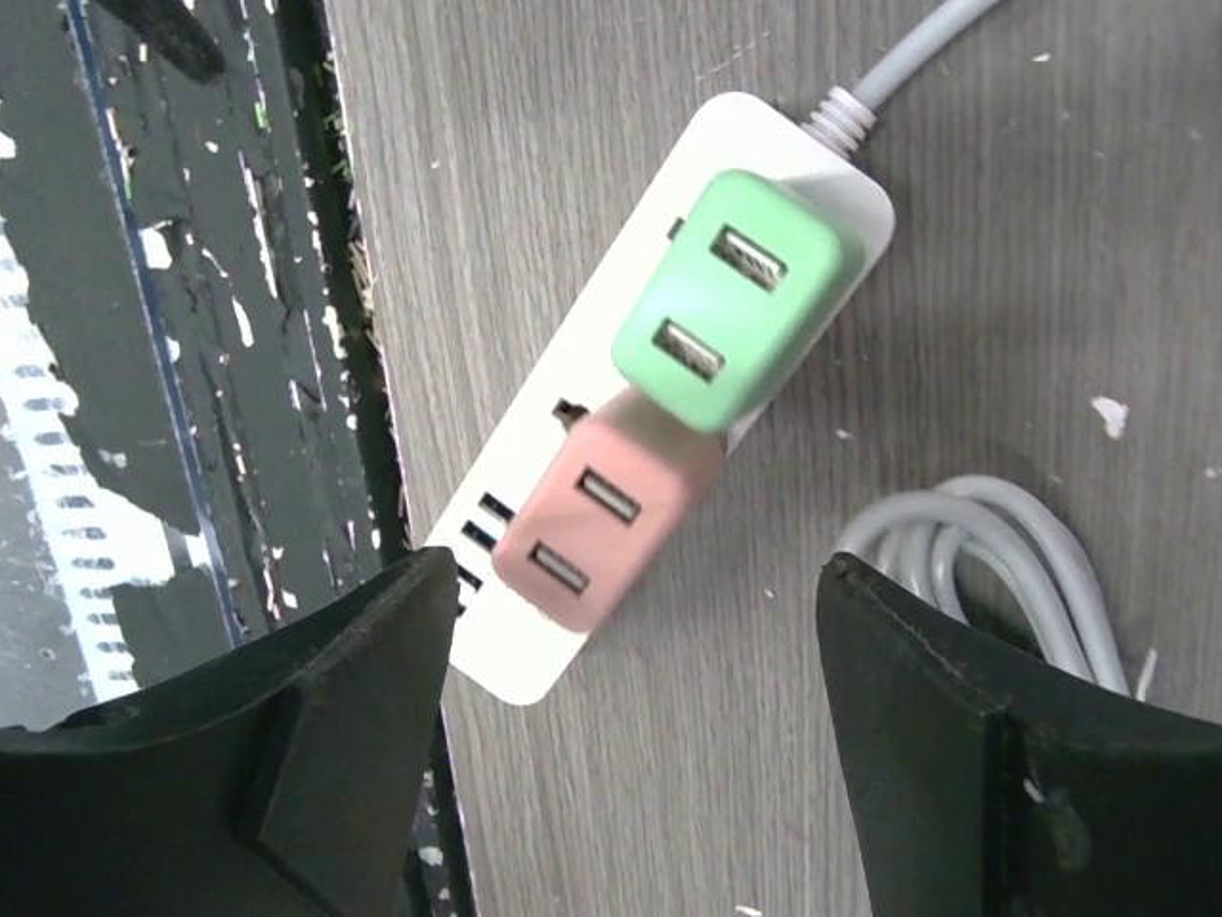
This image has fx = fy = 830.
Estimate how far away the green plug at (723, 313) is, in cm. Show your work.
Physical size ≈ 4.0 cm
Endpoints: (660, 403), (804, 201)
Apparent size = sqrt((804 - 660)^2 + (403 - 201)^2) = 248 px
Depth = focal length * physical size / apparent size = 830 * 4.0 / 248 = 13.4 cm
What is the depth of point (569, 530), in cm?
15.2
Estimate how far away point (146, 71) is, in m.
0.225
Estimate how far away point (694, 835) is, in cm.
25.8
